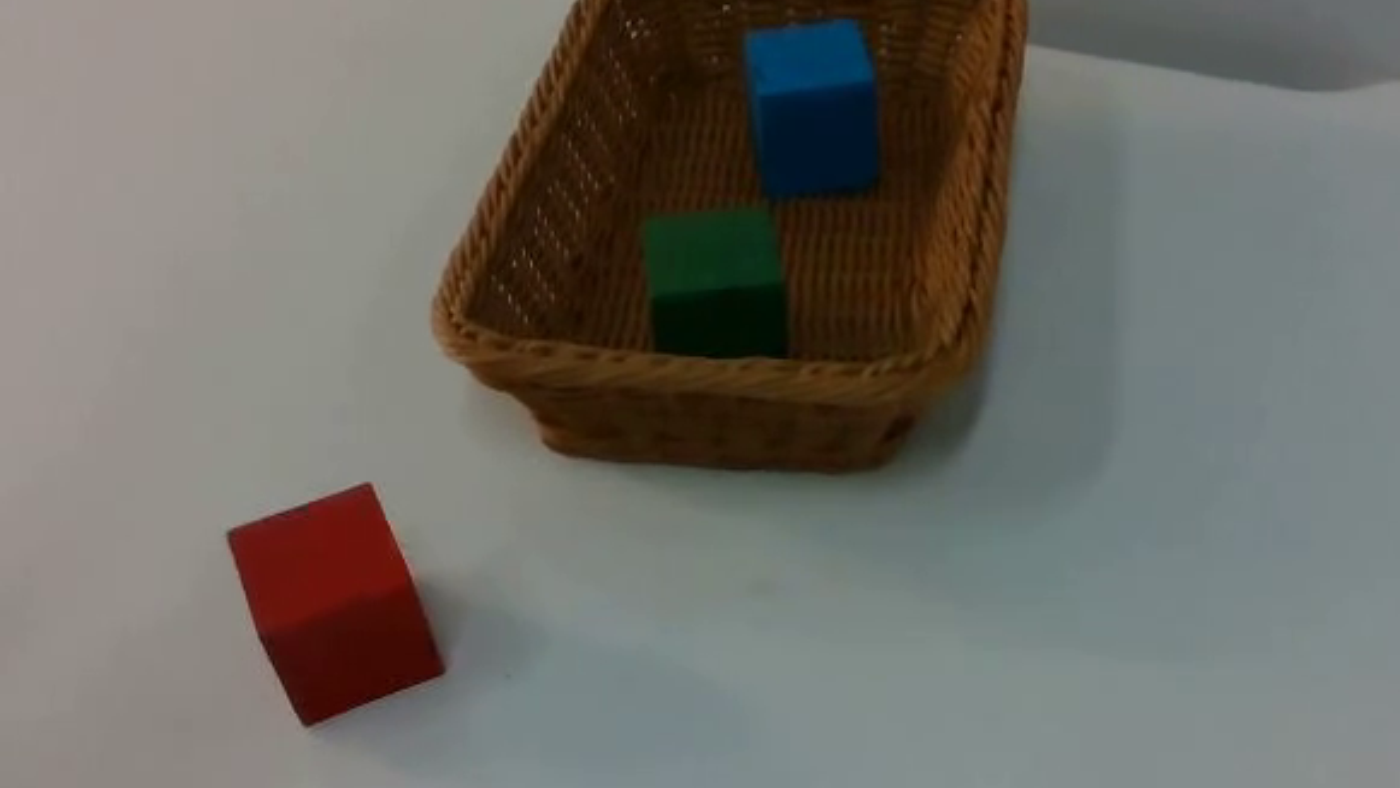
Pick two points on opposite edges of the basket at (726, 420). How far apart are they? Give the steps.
True size ≈ 19.8 cm
Edge pixels: (477, 211), (1006, 230)
Apparent size = sqrt((1006 - 477)^2 + (230 - 211)^2) = 529 px
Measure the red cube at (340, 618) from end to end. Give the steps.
True size ≈ 6.8 cm
Edge pixels: (296, 506), (372, 699)
Apparent size = sqrt((372 - 296)^2 + (699 - 506)^2) = 207 px
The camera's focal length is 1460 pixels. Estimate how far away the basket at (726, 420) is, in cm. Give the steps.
Distance from the camera = focal length * true size / apparent size = 1460 * 19.8 / 529 = 54.6 cm
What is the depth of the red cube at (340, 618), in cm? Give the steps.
Distance from the camera = focal length * true size / apparent size = 1460 * 6.8 / 207 = 48.0 cm
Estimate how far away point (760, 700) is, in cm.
47.9
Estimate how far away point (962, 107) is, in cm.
64.7
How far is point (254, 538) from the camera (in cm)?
47.4
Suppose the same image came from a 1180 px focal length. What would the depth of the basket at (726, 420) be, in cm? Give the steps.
Distance from the camera = focal length * true size / apparent size = 1180 * 19.8 / 529 = 44.2 cm
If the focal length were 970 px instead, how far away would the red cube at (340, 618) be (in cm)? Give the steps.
Distance from the camera = focal length * true size / apparent size = 970 * 6.8 / 207 = 31.9 cm
